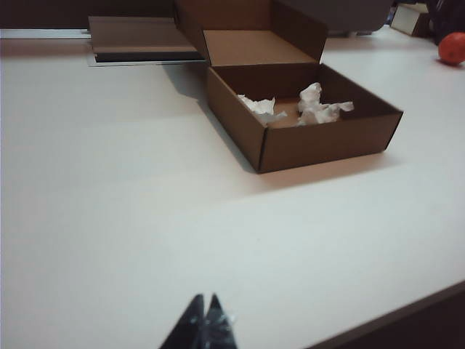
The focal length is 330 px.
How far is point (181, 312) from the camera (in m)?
0.249
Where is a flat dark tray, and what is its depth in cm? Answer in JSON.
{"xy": [142, 40], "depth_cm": 68.1}
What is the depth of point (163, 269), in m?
0.276
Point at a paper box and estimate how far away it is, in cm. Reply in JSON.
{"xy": [313, 142], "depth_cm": 39.6}
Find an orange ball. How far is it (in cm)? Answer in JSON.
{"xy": [451, 47], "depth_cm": 81.6}
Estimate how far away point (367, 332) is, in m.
0.266
